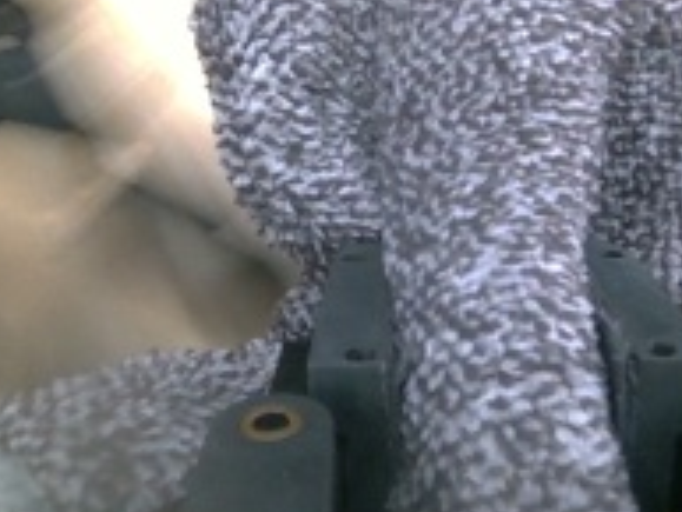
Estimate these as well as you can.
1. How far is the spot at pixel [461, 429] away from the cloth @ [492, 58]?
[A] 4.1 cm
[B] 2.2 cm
A
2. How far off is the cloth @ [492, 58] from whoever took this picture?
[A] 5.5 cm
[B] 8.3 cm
B
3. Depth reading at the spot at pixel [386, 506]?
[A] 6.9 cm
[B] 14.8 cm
A
